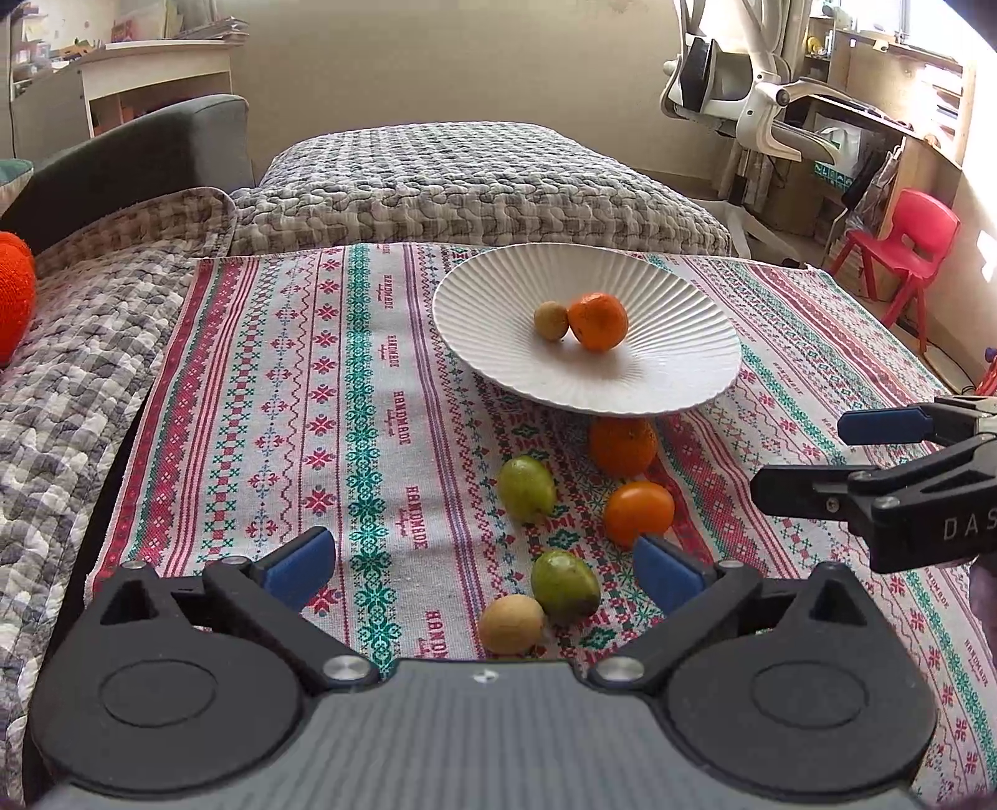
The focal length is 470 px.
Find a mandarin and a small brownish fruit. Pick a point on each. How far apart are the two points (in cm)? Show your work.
Mandarin: at (599, 321), depth ≈ 30.3 cm
Small brownish fruit: at (552, 321), depth ≈ 31.9 cm
Offset in the image plane ≈ 3.0 cm
Depth offset = 31.9 - 30.3 = 1.6 cm
Straight-line distance = √(offset in the image plane² + depth offset²) = √(3.0² + 1.6²) = 3.4 cm
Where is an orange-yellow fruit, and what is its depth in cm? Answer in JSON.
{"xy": [639, 511], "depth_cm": 20.7}
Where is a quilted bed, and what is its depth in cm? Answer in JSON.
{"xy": [474, 181], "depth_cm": 44.7}
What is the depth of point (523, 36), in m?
1.366
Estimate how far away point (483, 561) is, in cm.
20.9
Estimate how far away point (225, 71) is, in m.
1.150
